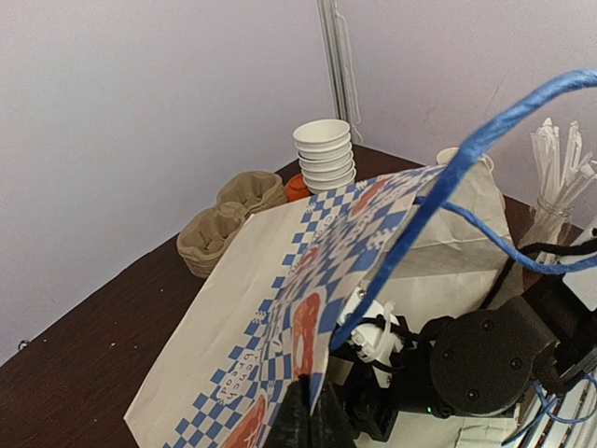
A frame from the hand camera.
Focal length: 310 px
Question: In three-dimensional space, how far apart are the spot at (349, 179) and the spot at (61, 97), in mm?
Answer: Roughly 536 millimetres.

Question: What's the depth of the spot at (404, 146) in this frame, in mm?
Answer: Roughly 785 millimetres.

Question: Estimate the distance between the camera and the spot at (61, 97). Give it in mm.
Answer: Roughly 402 millimetres.

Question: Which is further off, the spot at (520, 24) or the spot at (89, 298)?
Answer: The spot at (89, 298).

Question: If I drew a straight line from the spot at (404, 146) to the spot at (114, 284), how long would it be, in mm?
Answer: Roughly 777 millimetres.

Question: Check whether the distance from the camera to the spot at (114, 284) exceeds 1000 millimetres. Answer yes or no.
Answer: No.

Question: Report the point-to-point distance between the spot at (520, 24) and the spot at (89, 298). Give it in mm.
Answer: Roughly 1013 millimetres.

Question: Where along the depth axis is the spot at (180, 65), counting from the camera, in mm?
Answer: Roughly 531 millimetres.

